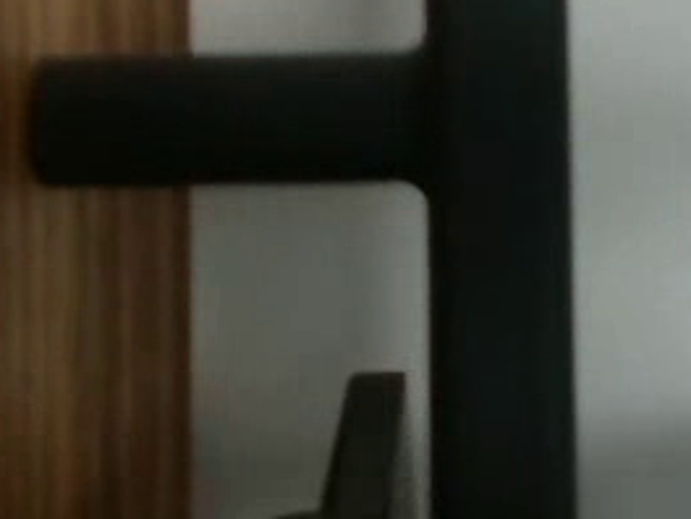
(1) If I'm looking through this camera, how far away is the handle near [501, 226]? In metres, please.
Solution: Around 0.143 m.
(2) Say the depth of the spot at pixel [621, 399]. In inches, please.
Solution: Around 8.2 in.
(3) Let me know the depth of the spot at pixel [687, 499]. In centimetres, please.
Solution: Around 20.5 cm.
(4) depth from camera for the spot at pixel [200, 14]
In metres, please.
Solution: Around 0.224 m.
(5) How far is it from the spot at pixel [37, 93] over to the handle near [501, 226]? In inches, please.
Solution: Around 2.0 in.
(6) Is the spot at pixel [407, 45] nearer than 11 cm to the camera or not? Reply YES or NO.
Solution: NO.
